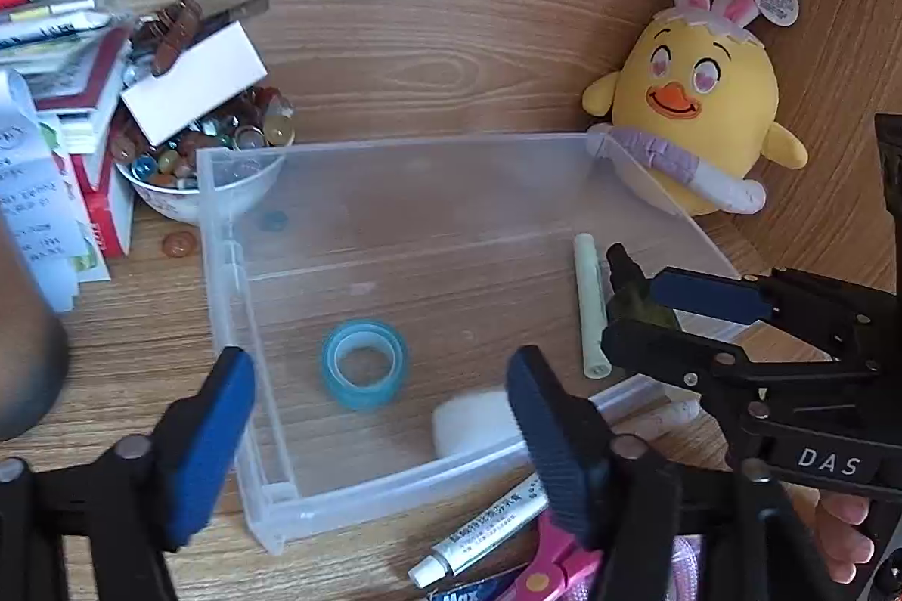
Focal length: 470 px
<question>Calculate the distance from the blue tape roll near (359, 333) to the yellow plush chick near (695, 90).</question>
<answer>301 mm</answer>
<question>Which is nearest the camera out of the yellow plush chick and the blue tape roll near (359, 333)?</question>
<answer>the blue tape roll</answer>
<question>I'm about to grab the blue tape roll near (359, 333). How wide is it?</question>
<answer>39 mm</answer>
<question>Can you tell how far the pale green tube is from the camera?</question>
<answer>271 mm</answer>
